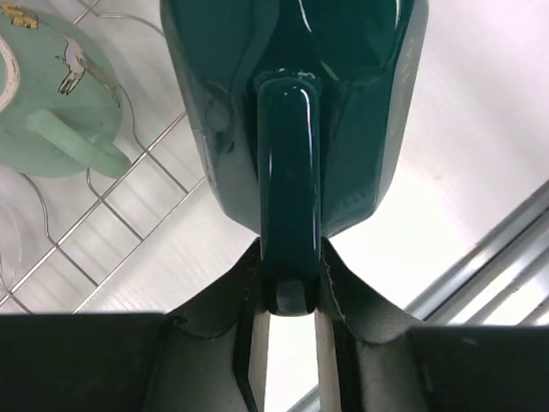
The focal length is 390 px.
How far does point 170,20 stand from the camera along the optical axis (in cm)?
9.6

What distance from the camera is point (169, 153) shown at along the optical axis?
0.277 meters

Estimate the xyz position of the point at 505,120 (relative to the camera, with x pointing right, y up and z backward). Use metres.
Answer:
(0.176, 0.065, -0.289)

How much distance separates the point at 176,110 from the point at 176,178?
48 mm

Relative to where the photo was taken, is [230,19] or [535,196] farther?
[535,196]

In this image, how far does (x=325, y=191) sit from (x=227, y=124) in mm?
35

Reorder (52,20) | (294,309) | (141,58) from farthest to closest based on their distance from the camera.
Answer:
(141,58), (52,20), (294,309)

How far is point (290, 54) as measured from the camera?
91 mm

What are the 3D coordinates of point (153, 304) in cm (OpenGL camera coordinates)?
(-8.6, -7.0, -28.3)

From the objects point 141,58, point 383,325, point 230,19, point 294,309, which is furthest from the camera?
point 141,58

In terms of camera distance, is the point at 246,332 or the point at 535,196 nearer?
the point at 246,332

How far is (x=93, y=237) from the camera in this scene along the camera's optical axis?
0.912 feet

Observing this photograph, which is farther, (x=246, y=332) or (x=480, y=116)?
(x=480, y=116)

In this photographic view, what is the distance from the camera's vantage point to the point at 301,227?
10.0 centimetres

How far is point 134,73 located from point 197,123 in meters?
0.190

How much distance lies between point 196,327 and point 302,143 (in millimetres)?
47

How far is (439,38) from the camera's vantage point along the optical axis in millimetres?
282

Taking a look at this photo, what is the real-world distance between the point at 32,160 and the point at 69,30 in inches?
2.83

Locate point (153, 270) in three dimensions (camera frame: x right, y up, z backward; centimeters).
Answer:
(-8.5, -4.5, -28.1)

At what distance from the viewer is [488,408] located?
0.029 meters

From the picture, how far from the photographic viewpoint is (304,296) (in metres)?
0.111

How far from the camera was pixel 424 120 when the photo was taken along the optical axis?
28.5 centimetres

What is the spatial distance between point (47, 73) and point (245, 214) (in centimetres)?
12.3
